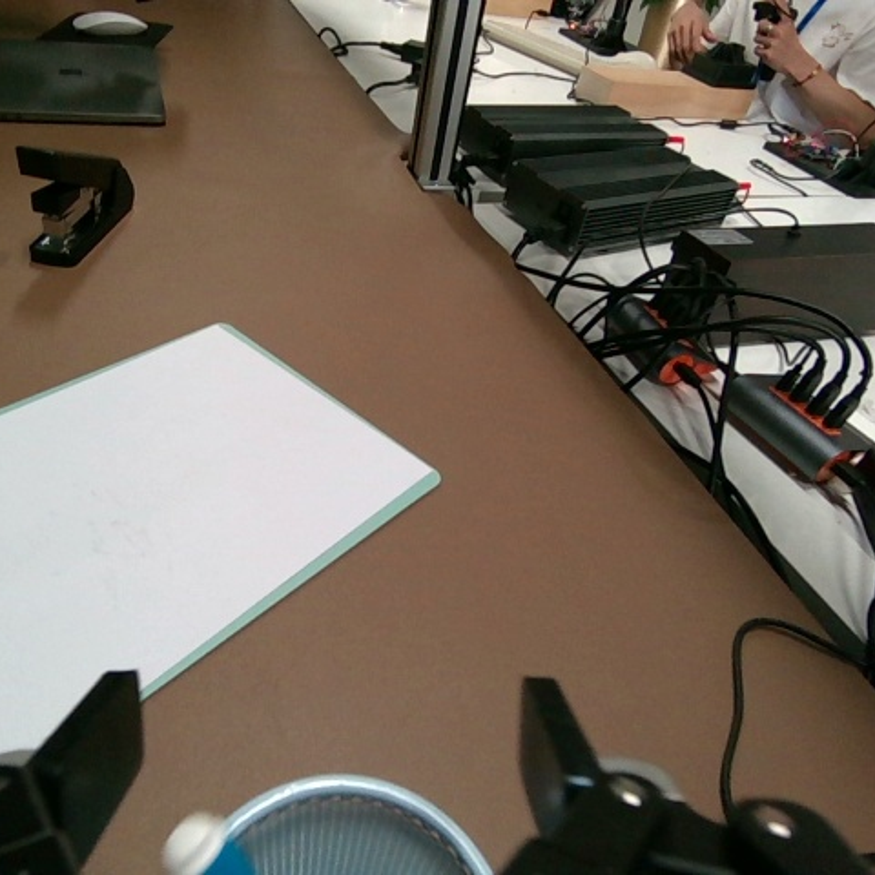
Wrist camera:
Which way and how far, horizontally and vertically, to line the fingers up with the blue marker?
Left by 3.8 cm; down by 5.0 cm
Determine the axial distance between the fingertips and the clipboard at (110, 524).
21.5 cm
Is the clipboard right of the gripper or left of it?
Left
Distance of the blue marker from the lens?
18.5 cm
